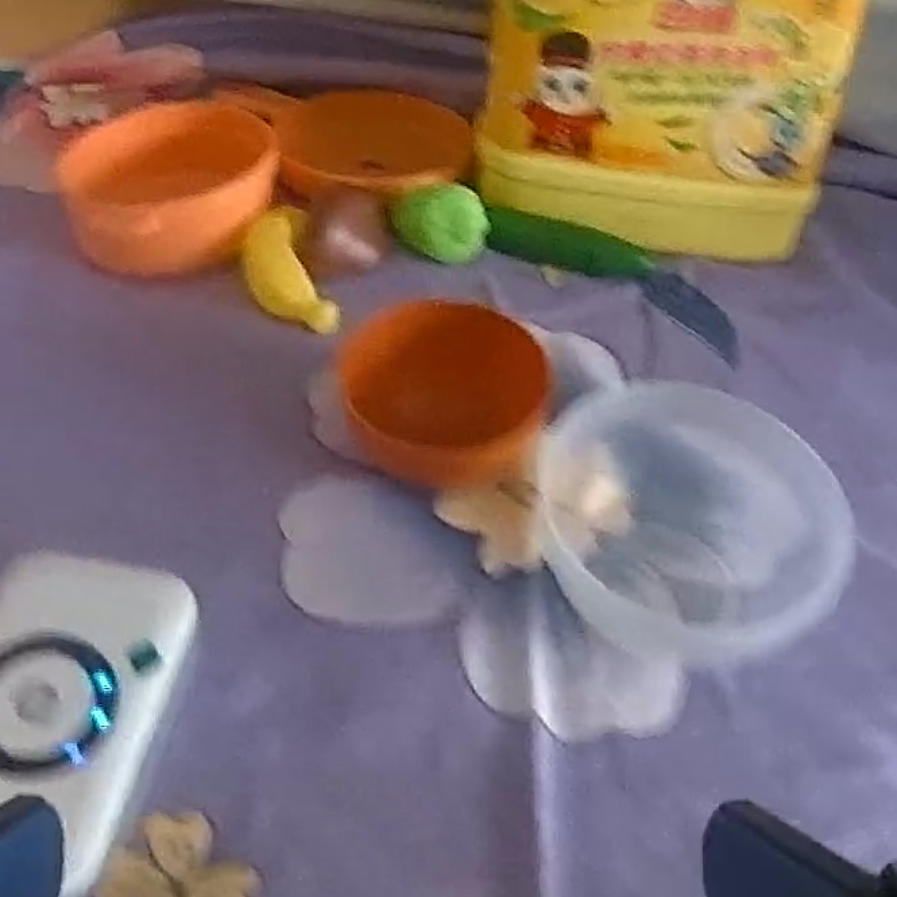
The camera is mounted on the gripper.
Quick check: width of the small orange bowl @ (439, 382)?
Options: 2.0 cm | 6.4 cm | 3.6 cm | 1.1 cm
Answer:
6.4 cm
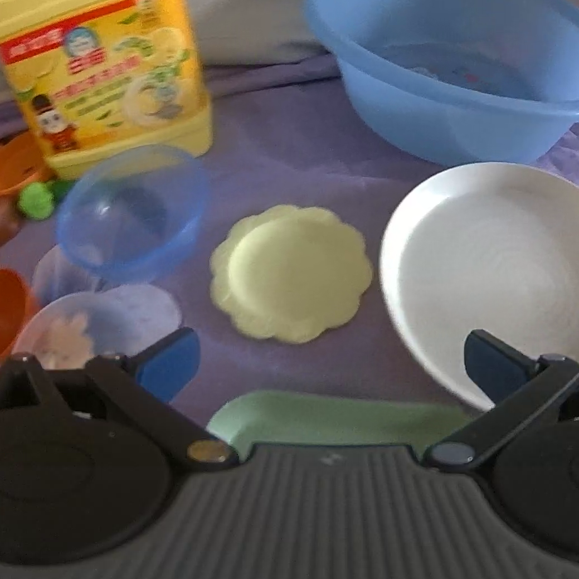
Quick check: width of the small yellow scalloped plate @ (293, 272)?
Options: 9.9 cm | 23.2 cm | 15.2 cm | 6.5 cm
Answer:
9.9 cm
